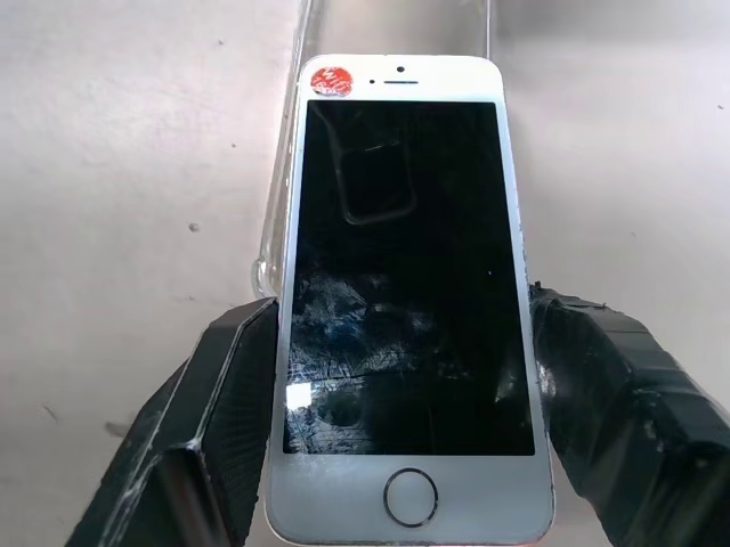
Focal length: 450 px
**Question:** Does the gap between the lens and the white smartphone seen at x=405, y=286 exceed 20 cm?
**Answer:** No.

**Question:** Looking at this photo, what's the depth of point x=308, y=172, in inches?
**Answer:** 4.2 in.

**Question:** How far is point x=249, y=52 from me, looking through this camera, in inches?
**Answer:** 5.2 in.

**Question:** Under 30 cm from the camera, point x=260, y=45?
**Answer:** Yes.

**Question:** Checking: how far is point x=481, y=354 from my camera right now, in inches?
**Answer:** 3.5 in.

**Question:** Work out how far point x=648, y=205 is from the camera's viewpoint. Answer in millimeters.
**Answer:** 126 mm.

